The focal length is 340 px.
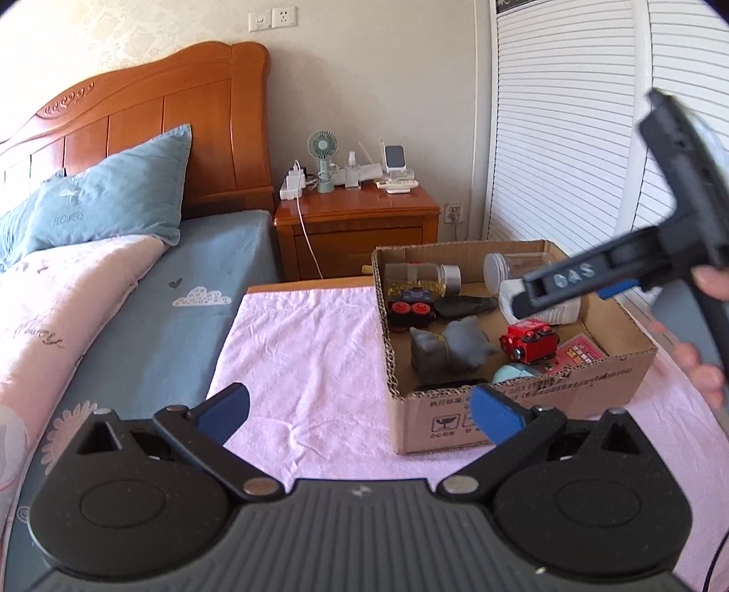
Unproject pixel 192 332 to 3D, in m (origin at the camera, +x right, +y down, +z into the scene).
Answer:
(-0.298, 0.047, 0.550)

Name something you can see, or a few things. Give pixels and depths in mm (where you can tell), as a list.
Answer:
- wooden nightstand (360, 227): 953 mm
- dark correction-tape dispenser (464, 306): 387 mm
- pink cloth (300, 354): 370 mm
- blue pillow (114, 200): 757 mm
- cardboard box (526, 400)

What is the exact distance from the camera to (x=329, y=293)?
46.5 cm

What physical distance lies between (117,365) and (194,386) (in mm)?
178

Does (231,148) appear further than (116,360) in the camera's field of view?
Yes

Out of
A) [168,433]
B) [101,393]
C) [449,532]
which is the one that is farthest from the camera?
[101,393]

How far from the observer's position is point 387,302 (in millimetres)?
388

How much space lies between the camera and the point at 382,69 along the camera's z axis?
1.02 m

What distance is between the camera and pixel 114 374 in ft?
1.48

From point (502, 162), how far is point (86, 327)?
54.03 inches

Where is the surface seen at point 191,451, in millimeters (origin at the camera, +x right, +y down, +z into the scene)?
(-40, 35, 68)

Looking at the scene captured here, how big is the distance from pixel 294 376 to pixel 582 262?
0.938 ft

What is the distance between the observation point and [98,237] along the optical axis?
29.58 inches

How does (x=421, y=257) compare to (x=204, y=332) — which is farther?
(x=204, y=332)

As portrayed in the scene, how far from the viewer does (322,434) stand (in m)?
0.28

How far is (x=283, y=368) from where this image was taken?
13.96 inches

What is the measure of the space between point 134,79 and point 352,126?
87.4cm

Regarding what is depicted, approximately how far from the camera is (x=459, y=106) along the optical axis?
1123 millimetres
